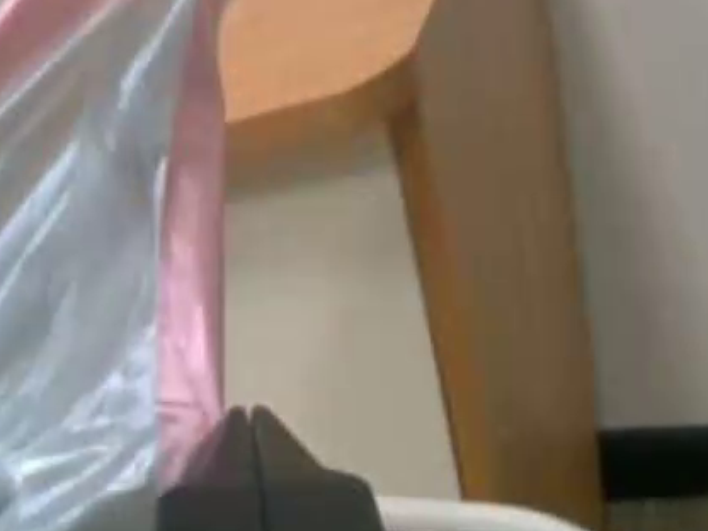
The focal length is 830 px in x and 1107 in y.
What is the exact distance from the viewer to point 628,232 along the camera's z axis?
703 mm

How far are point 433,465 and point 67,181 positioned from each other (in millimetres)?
250

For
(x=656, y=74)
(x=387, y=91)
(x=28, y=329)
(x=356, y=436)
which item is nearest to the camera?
(x=28, y=329)

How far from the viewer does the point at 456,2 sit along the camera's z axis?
15.14 inches

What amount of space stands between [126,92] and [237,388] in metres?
0.23

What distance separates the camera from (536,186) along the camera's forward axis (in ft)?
1.83

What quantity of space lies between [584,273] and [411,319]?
0.40 meters

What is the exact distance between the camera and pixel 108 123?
6.75 inches

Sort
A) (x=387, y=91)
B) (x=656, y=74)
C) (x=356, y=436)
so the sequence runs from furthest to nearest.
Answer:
1. (x=656, y=74)
2. (x=356, y=436)
3. (x=387, y=91)

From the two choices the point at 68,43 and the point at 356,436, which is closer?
the point at 68,43

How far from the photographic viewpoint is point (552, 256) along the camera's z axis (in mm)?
597

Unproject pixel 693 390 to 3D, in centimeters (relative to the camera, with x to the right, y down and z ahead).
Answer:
(27.6, 8.1, 75.0)

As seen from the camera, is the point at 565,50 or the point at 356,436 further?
the point at 565,50

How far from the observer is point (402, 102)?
1.010 ft

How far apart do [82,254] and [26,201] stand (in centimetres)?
1.8

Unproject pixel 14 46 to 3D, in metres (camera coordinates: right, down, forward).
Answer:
(-0.073, -0.036, 0.173)

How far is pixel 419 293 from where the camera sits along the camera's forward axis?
35.1 centimetres

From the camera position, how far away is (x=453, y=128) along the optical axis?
14.24 inches

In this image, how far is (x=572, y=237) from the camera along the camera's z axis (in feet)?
2.29

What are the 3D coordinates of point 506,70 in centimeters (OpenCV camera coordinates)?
(7.8, -7.8, 48.1)

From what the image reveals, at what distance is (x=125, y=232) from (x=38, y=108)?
0.03 meters

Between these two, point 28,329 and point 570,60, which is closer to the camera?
point 28,329
